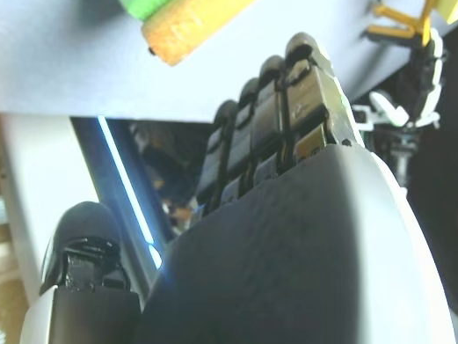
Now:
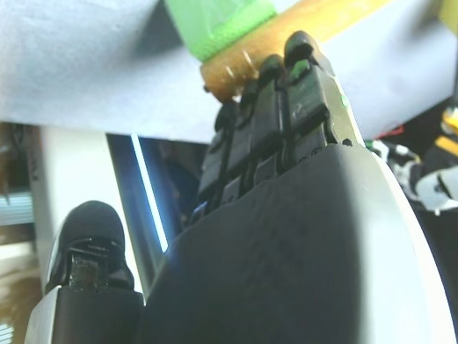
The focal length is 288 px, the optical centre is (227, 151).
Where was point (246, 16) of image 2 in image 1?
out of view
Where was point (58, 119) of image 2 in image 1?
[5, 104]
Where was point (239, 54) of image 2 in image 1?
[180, 7]
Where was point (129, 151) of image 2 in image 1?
[98, 136]
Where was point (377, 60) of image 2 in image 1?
[340, 20]
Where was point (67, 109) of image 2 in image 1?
[13, 92]
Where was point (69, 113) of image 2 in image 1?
[15, 96]
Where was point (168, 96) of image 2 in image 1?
[123, 70]
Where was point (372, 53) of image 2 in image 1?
[333, 12]
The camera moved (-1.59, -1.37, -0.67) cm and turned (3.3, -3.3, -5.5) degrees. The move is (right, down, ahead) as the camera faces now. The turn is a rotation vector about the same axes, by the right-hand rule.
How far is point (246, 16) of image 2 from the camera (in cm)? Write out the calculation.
Same point in image 1: out of view, so can't triangulate
Depth ~ 16.1 cm
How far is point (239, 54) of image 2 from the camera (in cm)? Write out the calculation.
Same point in image 1: (180, 7)
Lens distortion: small
Without the rotation = (180, 7) rotated by (-3.3, 3.3, 5.5) degrees = (211, 25)
Parallax in y = 25 - 54 = -29 px
Pixels from centre = 25 - 151 = -126 px
Depth = (focal length * move down - pixels from centre * move ahead) / parallax = (288 * (-1.37) - (-126) * (-0.67)) / (-29) = (-394.56 - 84.42) / (-29) = -478.98 / (-29) = 16.5 cm
